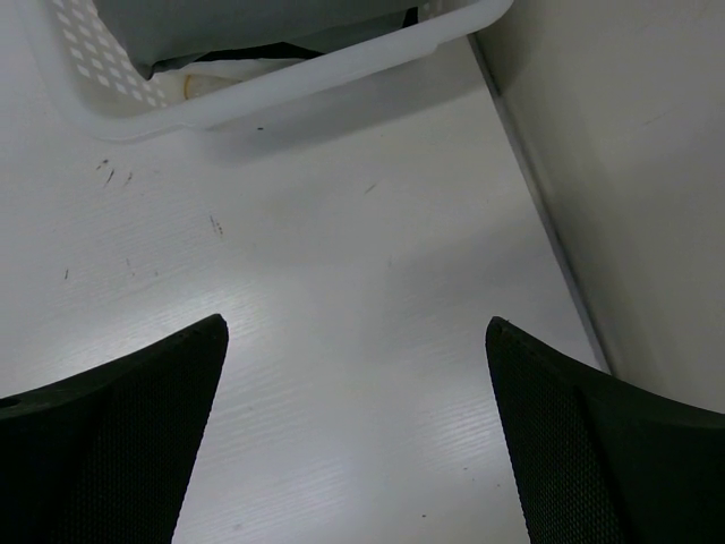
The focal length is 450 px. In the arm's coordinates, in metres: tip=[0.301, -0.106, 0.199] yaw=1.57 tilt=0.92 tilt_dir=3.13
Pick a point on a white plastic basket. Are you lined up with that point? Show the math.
White plastic basket: pixel (94, 85)
Where the gripper would land if it went straight down: (363, 307)
Offset right in the picture ≈ -0.147 m
Offset up in the picture ≈ 0.125 m
Picture right, in the arm's axes = (cos(yaw), sin(yaw)) = (cos(1.57), sin(1.57)) = (0.001, 1.000)
Picture up, in the arm's axes = (-sin(yaw), cos(yaw)) = (-1.000, 0.001)
Move = offset right · picture right + offset up · picture up = -0.147 · (0.001, 1.000) + 0.125 · (-1.000, 0.001) = (-0.125, -0.147) m
Target = tip + move = (0.301, -0.106) + (-0.125, -0.147) = (0.176, -0.253) m
Length of the move = √((-0.125)² + (-0.147)²) = 0.193 m
Lined up (within 0.02 m)? 0.193 ≥ 0.02, so no
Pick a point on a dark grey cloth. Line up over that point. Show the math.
Dark grey cloth: pixel (164, 34)
Where the gripper would land if it went straight down: (363, 307)
Offset right in the picture ≈ -0.104 m
Offset up in the picture ≈ 0.147 m
Picture right, in the arm's axes = (cos(yaw), sin(yaw)) = (cos(1.57), sin(1.57)) = (0.001, 1.000)
Picture up, in the arm's axes = (-sin(yaw), cos(yaw)) = (-1.000, 0.001)
Move = offset right · picture right + offset up · picture up = -0.104 · (0.001, 1.000) + 0.147 · (-1.000, 0.001) = (-0.147, -0.104) m
Target = tip + move = (0.301, -0.106) + (-0.147, -0.104) = (0.154, -0.210) m
Length of the move = √((-0.147)² + (-0.104)²) = 0.180 m
Lined up before moving (within 0.02 m)? 0.180 ≥ 0.02, so no
